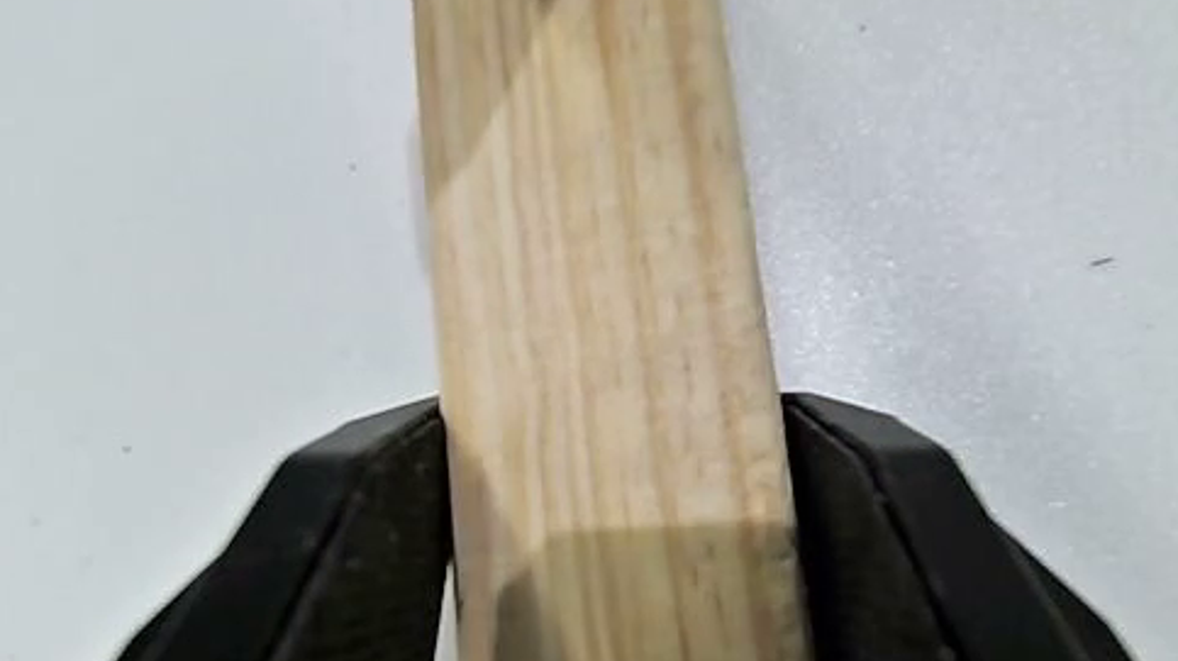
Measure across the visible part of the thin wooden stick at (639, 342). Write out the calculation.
Actual span ≈ 4.0 cm
Edges: (442, 359), (765, 332)
Span in the image = √((765 - 442)² + (359 - 332)²) = 324 px
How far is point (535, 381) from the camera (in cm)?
9.0
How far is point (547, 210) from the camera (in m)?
0.093
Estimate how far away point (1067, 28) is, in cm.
11.0
